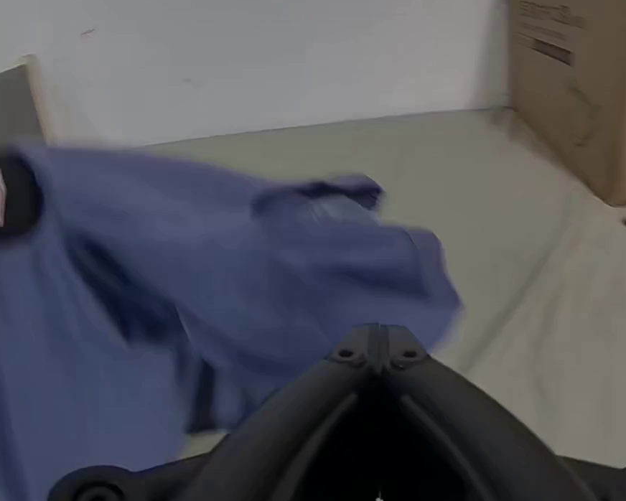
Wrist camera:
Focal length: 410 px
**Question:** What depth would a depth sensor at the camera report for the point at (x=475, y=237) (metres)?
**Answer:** around 0.554 meters

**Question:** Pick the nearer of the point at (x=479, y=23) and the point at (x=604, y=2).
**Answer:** the point at (x=604, y=2)

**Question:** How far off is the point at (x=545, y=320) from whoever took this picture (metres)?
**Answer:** around 0.404 meters

